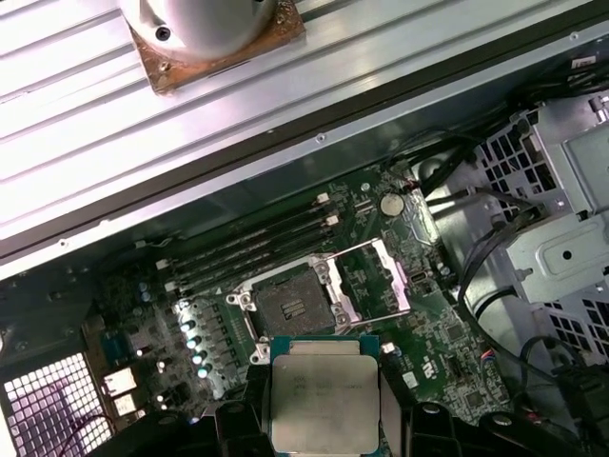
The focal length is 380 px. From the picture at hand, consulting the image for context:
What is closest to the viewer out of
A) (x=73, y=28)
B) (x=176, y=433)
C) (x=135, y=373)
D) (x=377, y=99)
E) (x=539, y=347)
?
(x=176, y=433)

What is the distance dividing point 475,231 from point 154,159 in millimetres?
307

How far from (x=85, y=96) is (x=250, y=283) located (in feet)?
0.79

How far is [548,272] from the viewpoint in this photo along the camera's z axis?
246mm

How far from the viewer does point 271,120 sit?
358mm

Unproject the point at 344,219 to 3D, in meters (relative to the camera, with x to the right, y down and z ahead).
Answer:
(0.037, -0.011, 0.333)

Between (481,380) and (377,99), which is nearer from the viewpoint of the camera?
(377,99)

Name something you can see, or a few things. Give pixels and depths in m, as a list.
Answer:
- cpu cover (373, 284): 0.329 m

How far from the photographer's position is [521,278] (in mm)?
246

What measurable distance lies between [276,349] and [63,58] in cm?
37.1

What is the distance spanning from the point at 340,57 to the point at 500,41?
198mm

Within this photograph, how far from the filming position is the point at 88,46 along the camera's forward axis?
362mm

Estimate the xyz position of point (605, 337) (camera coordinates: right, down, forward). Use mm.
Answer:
(219, 76, 269)

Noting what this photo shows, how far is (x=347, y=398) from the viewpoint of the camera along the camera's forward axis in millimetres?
149

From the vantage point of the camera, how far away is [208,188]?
0.19 meters

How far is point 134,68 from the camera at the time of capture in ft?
1.19

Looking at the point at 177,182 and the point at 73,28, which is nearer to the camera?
the point at 177,182

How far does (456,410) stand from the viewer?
321mm
